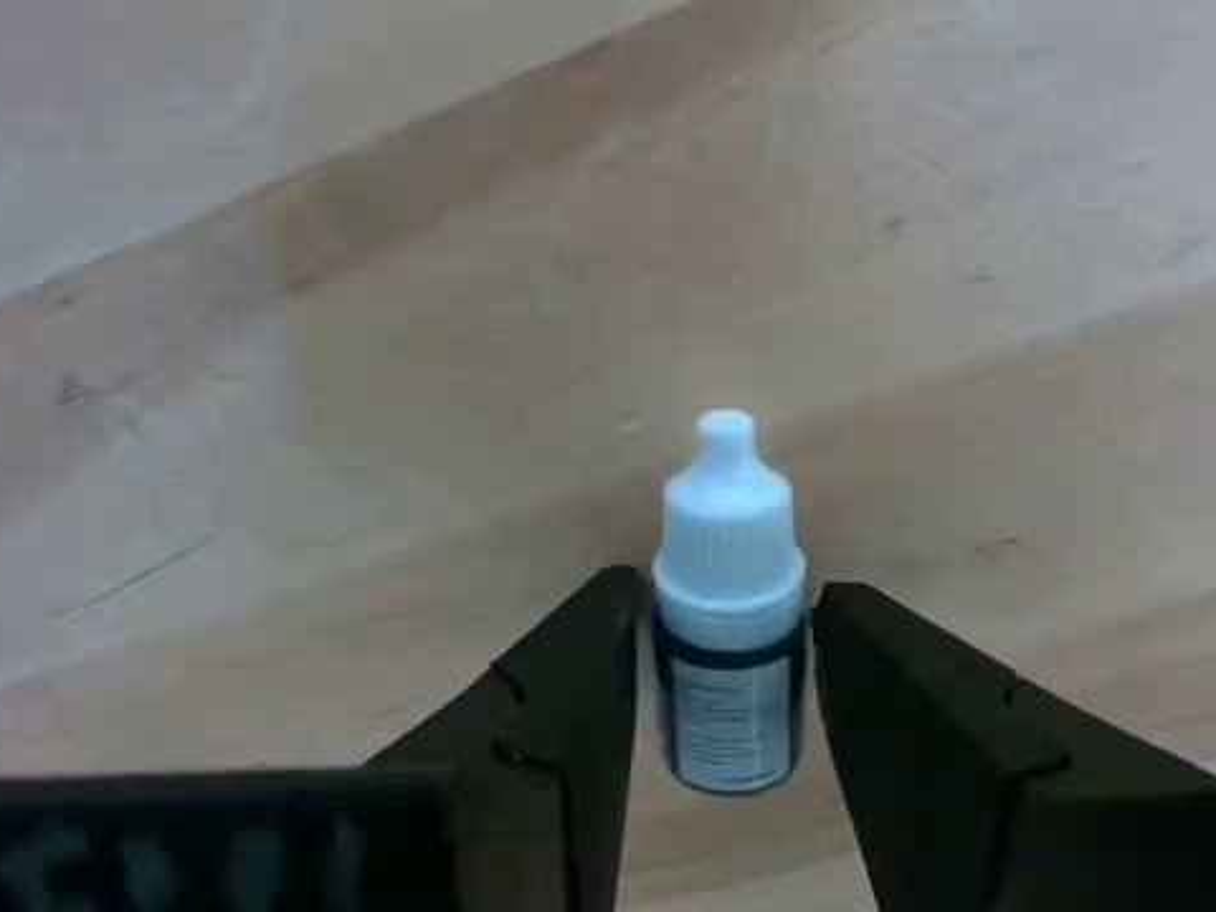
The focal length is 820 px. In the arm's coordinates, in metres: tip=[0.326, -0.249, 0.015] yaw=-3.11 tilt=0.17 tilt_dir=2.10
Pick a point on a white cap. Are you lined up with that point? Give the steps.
White cap: pixel (725, 518)
Where the gripper would land: (734, 606)
Gap right in the picture ≈ -0.003 m
Gap up in the picture ≈ 0.021 m
Picture right, in the arm's axes = (cos(yaw), sin(yaw)) = (cos(-3.11), sin(-3.11)) = (-1.000, -0.032)
Picture up, in the arm's axes = (-sin(yaw), cos(yaw)) = (0.032, -1.000)
Move = gap right * picture right + gap up * picture up = -0.003 * (-1.000, -0.032) + 0.021 * (0.032, -1.000) = (0.004, -0.021) m
Goal = tip + move = (0.326, -0.249) + (0.004, -0.021) = (0.330, -0.270) m
Distance to move = sqrt(0.004^2 + (-0.021)^2) = 0.021 m
Lined up (within 0.02 m)? 0.021 >= 0.02, so no
